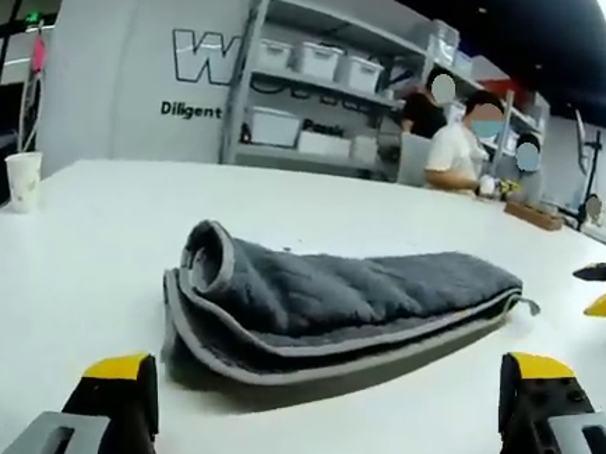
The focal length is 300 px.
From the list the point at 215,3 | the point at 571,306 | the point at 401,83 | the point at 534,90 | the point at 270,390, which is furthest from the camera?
the point at 534,90

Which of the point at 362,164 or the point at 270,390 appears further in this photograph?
the point at 362,164

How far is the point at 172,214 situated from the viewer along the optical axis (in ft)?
1.403

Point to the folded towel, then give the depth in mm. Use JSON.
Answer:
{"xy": [335, 313], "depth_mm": 197}

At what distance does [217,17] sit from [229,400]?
2.691m

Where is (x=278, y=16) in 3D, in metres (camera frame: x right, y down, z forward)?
(-0.234, -1.699, 1.951)

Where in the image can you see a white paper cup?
(24, 180)

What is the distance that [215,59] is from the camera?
83.40 inches

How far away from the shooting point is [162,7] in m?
1.733

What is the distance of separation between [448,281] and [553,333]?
0.181 metres

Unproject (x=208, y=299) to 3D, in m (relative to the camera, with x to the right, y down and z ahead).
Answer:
(-0.056, 0.042, 0.164)

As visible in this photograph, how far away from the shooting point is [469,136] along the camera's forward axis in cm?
140.2

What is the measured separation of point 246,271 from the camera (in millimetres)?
181

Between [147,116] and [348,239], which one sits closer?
[348,239]

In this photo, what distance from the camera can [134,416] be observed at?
6.8 centimetres

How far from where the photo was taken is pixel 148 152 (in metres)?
2.190

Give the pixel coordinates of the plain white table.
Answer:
(42, 273)

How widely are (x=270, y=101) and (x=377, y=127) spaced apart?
117.8 centimetres

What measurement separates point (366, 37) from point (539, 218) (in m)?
1.992

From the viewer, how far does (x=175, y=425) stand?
0.127 m
